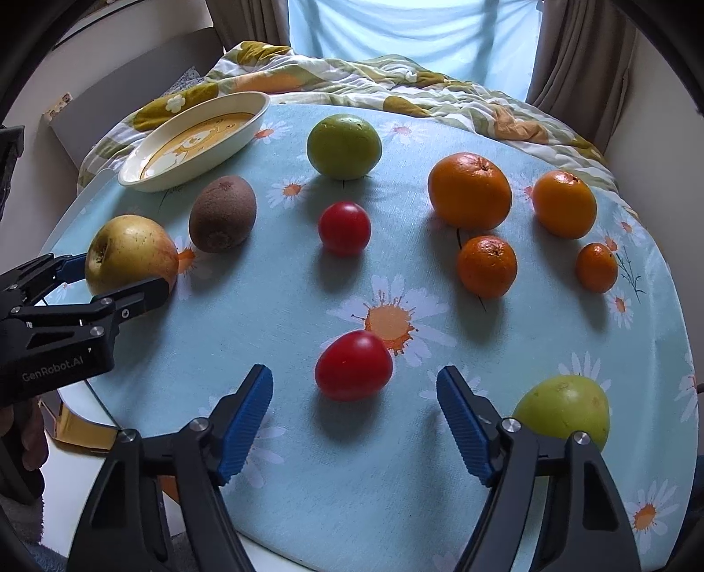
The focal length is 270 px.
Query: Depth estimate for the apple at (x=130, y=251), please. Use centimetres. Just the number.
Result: 11.5
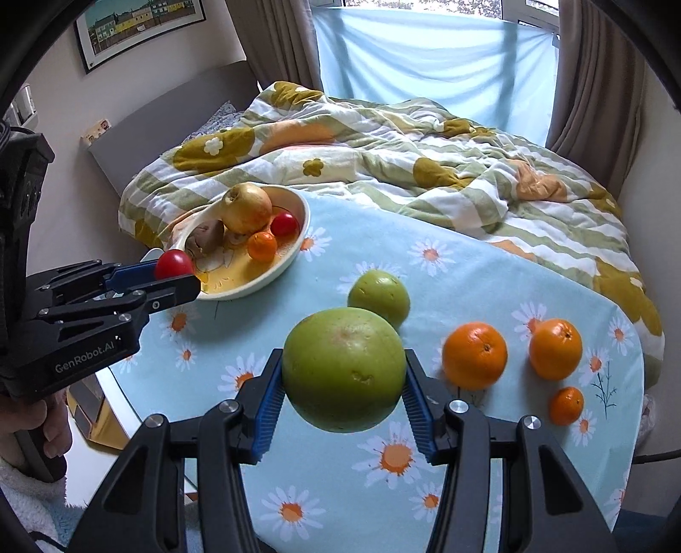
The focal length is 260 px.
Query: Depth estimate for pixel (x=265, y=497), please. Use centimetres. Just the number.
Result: 16.7
